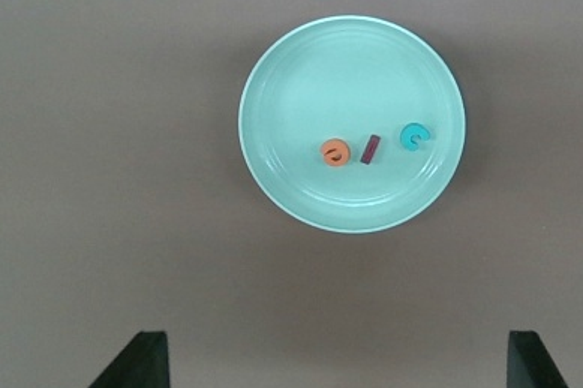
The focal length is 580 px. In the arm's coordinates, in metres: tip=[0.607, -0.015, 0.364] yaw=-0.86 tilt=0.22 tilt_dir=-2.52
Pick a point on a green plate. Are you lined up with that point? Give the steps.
Green plate: pixel (349, 80)
Spot straight below the gripper: (372, 67)
Error right in the image ≈ -0.020 m
Error up in the image ≈ -0.011 m
Image right, in the arm's axes = (cos(yaw), sin(yaw)) = (cos(-0.86), sin(-0.86)) = (0.652, -0.758)
Image up, in the arm's axes = (-sin(yaw), cos(yaw)) = (0.758, 0.652)
Move = error right × image right + error up × image up = -0.020 × (0.652, -0.758) + (-0.011) × (0.758, 0.652) = (-0.021, 0.008) m
New position = tip + move = (0.607, -0.015) + (-0.021, 0.008) = (0.586, -0.007) m
Length of the move = √((-0.021)² + 0.008²) = 0.022 m
Lined up (within 0.02 m)? 0.022 ≥ 0.02, so no
